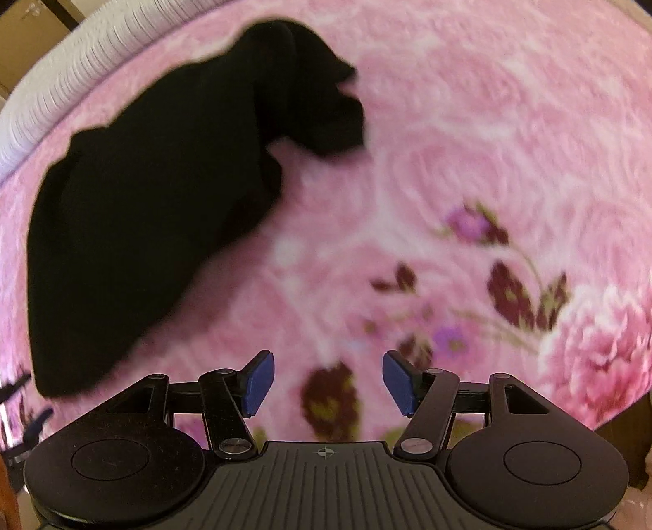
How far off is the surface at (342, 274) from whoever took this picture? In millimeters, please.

about 231 mm

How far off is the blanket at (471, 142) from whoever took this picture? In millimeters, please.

about 243 mm

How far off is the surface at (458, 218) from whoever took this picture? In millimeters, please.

about 222 mm

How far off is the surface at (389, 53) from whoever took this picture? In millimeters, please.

about 311 mm

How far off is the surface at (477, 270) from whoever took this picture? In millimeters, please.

about 206 mm

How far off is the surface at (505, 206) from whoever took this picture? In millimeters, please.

about 216 mm

